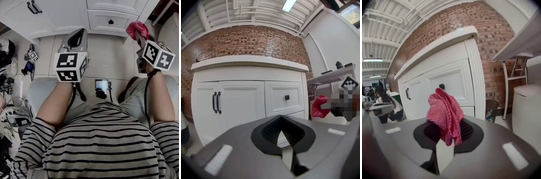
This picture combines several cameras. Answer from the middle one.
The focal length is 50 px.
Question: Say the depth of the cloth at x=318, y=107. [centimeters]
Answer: 17.0 cm

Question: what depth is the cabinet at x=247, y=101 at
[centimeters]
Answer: 28.4 cm

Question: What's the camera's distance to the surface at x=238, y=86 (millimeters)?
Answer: 284 mm

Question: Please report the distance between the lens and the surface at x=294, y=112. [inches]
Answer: 12.7 in

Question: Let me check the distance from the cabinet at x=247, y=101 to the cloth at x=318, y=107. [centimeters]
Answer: 35.6 cm

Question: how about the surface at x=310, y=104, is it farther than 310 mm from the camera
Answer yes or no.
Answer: yes

